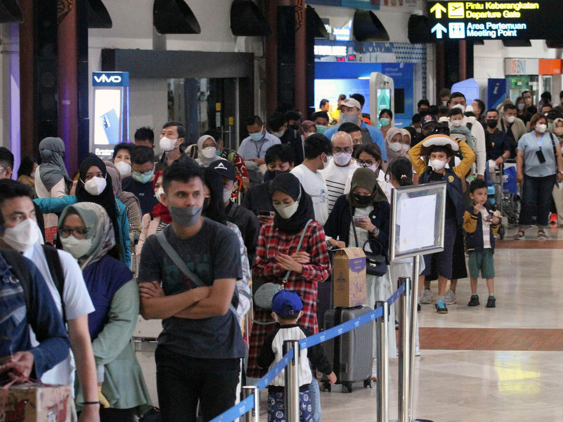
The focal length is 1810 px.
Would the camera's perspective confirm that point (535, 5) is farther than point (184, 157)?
Yes

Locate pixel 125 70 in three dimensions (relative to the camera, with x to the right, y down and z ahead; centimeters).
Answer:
(-262, -237, 3045)

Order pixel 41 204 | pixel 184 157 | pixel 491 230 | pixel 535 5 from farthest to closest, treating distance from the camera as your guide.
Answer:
pixel 535 5 → pixel 491 230 → pixel 41 204 → pixel 184 157

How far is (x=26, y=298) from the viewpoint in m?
6.10

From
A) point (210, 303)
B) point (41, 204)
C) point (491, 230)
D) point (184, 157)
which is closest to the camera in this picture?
point (210, 303)

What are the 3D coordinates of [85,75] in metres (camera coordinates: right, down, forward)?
(-2.89, -1.99, 26.62)

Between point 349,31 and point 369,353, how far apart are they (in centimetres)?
2898

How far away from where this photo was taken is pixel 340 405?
12.8 m

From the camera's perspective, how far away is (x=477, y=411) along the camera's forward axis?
12495mm

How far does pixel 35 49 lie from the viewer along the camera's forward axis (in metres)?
25.7

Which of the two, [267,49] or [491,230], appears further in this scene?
[267,49]

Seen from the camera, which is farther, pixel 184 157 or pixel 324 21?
pixel 324 21

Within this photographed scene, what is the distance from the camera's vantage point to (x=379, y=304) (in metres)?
10.7

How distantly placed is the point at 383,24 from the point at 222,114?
901 centimetres

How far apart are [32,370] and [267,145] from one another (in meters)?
18.1

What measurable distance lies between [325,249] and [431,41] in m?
25.0

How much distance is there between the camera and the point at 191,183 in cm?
818

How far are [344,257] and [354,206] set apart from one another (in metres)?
1.48

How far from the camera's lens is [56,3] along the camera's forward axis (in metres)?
25.9

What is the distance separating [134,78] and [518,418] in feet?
65.0

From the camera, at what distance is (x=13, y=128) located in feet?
87.4

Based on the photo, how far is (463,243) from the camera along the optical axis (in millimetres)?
18837

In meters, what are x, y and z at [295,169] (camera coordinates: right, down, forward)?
(0.12, -0.35, 15.24)
